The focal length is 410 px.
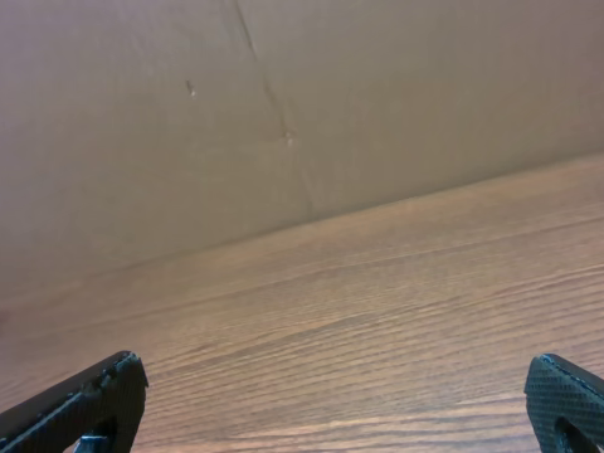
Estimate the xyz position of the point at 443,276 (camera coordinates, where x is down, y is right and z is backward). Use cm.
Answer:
(5.2, 14.9, -41.8)

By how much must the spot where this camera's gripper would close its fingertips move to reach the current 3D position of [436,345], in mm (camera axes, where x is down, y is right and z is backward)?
(67, 107, -245)

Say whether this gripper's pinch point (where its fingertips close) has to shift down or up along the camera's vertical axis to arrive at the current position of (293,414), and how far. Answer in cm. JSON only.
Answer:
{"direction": "down", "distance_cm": 11.6}

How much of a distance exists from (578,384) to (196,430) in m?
0.339

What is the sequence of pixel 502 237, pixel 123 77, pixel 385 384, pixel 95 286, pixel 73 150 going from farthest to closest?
pixel 95 286, pixel 73 150, pixel 123 77, pixel 502 237, pixel 385 384

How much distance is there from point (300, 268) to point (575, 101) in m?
0.446

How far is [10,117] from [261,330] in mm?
491

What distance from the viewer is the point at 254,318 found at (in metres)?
0.466

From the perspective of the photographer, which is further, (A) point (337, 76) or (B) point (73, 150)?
(B) point (73, 150)

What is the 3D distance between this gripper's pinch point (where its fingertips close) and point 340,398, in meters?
0.254

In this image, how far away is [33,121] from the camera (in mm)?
616

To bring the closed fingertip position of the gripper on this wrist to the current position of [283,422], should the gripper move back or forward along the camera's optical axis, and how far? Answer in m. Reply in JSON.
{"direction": "forward", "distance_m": 0.230}

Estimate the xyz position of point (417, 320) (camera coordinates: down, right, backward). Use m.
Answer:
(0.088, 0.108, -0.374)

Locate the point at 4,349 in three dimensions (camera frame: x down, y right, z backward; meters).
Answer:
(0.173, -0.418, -0.607)

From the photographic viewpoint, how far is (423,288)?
1.355ft

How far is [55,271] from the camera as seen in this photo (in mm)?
760

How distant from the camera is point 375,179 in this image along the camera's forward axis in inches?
24.31

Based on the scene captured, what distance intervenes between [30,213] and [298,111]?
475 millimetres

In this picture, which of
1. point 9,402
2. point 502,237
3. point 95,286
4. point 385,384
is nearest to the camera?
point 385,384

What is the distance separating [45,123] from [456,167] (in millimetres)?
604

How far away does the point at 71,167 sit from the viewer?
0.649 metres

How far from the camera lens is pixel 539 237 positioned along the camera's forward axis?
42.2 cm

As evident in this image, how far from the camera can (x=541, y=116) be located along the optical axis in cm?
54.9

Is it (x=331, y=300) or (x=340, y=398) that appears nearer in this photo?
(x=340, y=398)

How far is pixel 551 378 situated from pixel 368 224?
0.509 metres

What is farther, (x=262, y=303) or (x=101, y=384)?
(x=262, y=303)

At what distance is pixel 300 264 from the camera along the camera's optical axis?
0.543 metres
